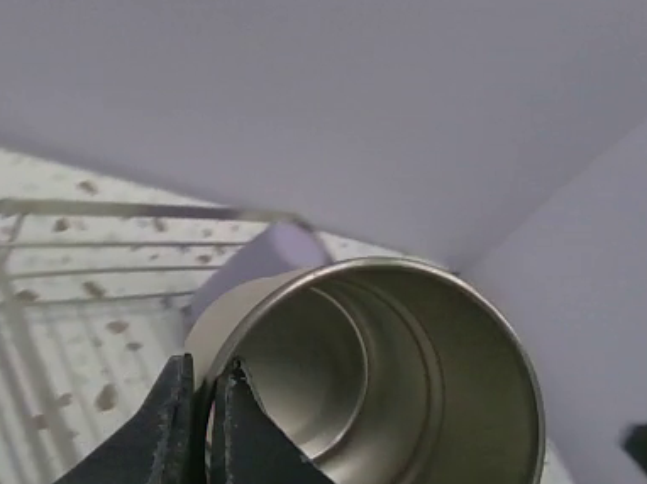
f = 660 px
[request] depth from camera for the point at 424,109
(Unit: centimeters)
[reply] Roughly 74.3 cm
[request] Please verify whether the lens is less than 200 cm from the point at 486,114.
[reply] Yes
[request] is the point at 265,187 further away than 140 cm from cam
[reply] No
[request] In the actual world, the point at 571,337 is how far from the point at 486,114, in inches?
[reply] Roughly 14.1 in
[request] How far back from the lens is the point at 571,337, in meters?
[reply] Roughly 0.948 m
